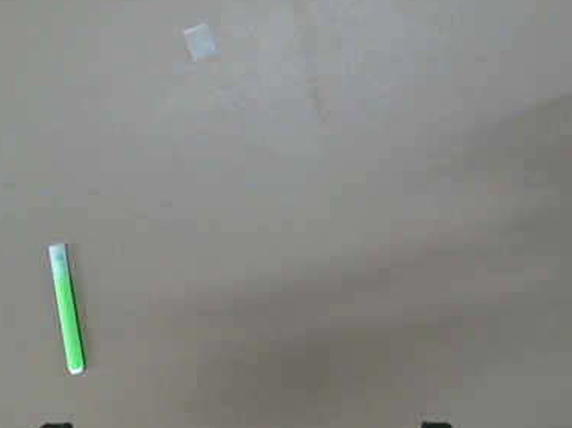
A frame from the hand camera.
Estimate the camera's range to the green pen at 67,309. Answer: approx. 583 millimeters
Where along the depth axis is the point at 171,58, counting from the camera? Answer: approx. 555 millimeters
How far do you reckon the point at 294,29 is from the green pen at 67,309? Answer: approx. 351 millimeters
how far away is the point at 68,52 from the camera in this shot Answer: approx. 560 millimeters
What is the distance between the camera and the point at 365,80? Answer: approx. 547 millimeters
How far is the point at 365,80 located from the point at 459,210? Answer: approx. 151 millimeters
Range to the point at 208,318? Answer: approx. 583 millimeters
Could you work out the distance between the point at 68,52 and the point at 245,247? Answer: approx. 253 millimeters
